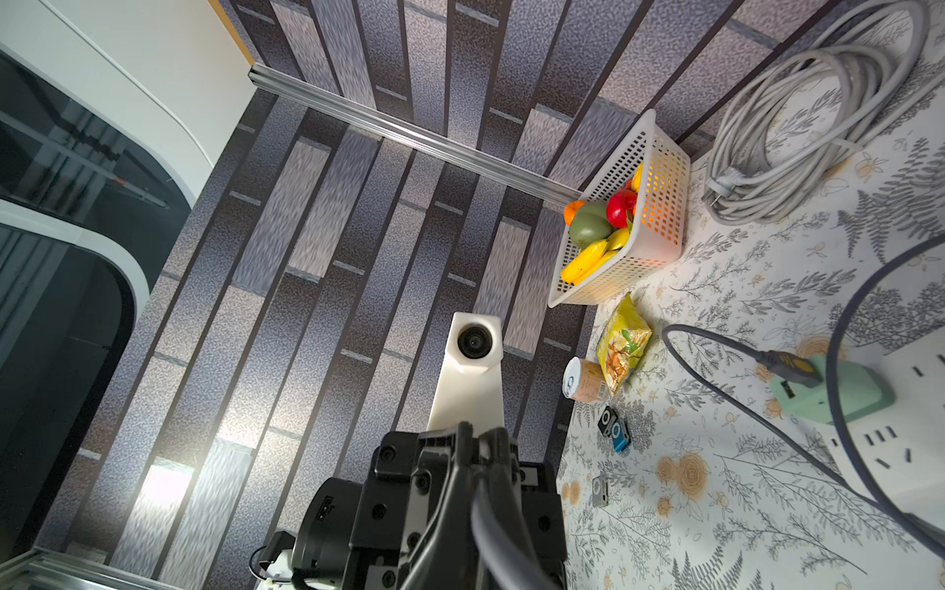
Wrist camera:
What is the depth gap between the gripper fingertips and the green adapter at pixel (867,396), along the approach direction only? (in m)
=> 0.107 m
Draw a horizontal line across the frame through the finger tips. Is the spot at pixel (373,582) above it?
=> No
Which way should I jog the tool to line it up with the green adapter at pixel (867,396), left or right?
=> Right
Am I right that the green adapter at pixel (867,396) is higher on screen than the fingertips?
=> Yes
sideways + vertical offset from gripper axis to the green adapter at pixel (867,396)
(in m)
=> 0.256 m right / 0.064 m down
